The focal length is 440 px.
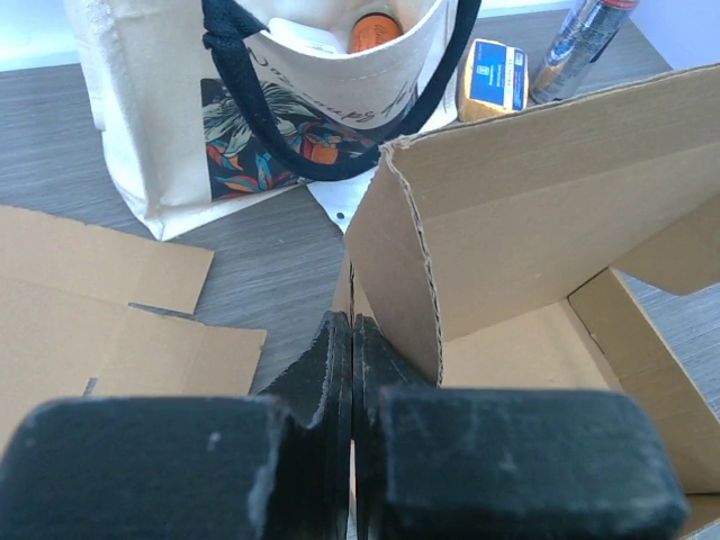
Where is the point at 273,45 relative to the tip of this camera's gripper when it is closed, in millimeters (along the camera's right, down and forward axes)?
(-36, -120, 48)

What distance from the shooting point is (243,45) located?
0.190 metres

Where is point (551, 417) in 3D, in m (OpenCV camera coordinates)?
(0.014, 0.011, 0.033)

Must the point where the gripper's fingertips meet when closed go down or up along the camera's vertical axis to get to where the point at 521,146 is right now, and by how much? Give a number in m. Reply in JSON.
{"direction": "up", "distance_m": 0.055}

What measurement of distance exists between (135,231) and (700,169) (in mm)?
399

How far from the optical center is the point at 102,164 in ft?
1.340

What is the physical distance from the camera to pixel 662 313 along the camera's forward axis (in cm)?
42.1

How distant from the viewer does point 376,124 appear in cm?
30.4

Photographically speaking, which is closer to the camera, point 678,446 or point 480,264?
point 480,264

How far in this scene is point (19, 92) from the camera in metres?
0.431

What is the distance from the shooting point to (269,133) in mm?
231

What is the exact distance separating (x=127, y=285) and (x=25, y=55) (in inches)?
11.86

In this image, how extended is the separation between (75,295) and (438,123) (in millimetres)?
384

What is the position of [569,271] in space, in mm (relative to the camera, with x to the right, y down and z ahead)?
(148, 0, 313)

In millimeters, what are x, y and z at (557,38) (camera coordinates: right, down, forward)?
(212, -253, 473)

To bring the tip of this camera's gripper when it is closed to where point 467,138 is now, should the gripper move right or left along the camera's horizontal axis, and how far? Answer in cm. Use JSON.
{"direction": "right", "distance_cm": 3.1}

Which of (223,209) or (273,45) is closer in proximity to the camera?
(273,45)

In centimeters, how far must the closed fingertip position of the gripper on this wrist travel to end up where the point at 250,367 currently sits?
20.3

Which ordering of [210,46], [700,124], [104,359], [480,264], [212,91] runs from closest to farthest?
[700,124], [210,46], [480,264], [212,91], [104,359]

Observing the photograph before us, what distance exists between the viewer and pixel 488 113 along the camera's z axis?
18.60 inches

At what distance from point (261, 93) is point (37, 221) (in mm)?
282

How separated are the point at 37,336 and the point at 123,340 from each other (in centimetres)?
6.2

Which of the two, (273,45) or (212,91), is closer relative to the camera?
(273,45)

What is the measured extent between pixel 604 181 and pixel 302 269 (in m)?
0.261

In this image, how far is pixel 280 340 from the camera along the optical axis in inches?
14.12

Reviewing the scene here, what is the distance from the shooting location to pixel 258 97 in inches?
8.20

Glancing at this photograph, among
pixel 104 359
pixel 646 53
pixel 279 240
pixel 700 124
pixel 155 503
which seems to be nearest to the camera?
pixel 155 503
